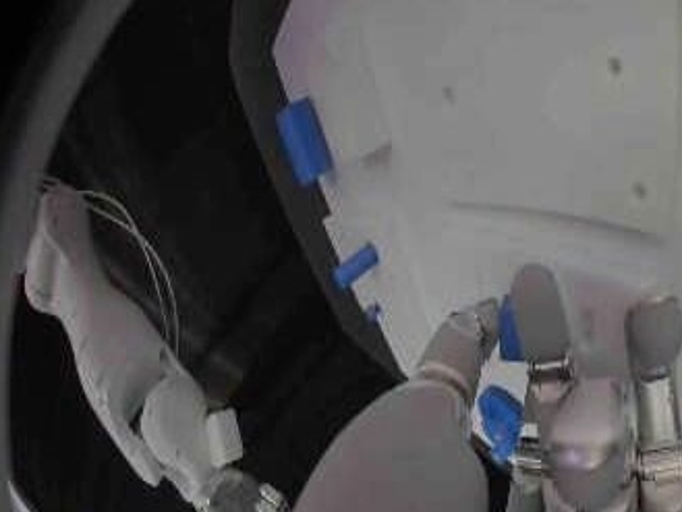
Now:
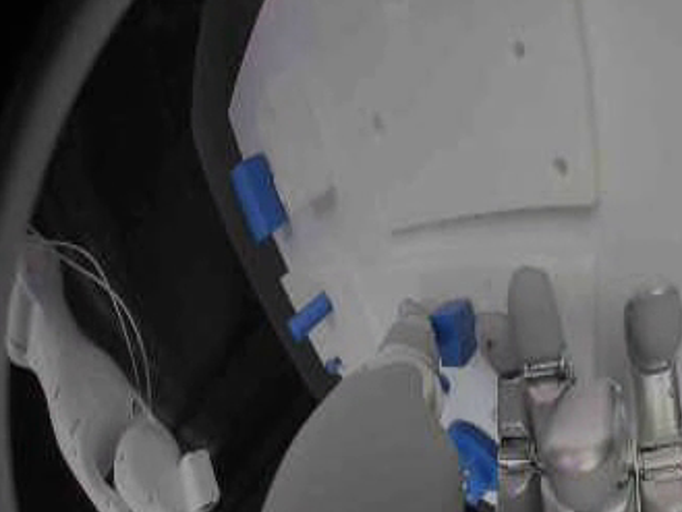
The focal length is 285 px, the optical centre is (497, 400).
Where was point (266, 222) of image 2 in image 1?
[312, 168]
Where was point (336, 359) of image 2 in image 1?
[377, 307]
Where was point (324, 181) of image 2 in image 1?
[380, 138]
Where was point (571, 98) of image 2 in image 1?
[660, 128]
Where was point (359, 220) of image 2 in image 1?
[417, 184]
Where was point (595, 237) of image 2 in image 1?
[661, 264]
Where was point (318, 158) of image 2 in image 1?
[376, 116]
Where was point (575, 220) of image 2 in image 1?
[644, 243]
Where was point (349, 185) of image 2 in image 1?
[408, 148]
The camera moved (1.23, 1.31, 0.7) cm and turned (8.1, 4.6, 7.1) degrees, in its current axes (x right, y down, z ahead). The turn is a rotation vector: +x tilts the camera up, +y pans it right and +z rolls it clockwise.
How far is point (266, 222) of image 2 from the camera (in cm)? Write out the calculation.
In image 1: (312, 168)
Lens distortion: too large to triangulate
Depth by eye ~ 17.4 cm
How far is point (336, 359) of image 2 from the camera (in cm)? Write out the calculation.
In image 1: (377, 307)
Lens distortion: too large to triangulate
Depth by eye ~ 26.0 cm
